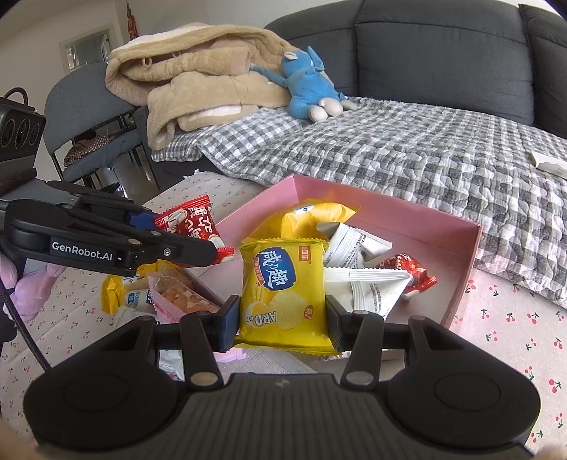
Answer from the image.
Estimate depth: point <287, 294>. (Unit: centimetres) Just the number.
13.3
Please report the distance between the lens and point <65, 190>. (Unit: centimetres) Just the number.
14.7
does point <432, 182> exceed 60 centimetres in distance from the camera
no
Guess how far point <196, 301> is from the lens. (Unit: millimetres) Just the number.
196
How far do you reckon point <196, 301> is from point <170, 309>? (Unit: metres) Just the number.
0.023
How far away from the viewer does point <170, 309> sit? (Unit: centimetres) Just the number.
19.0
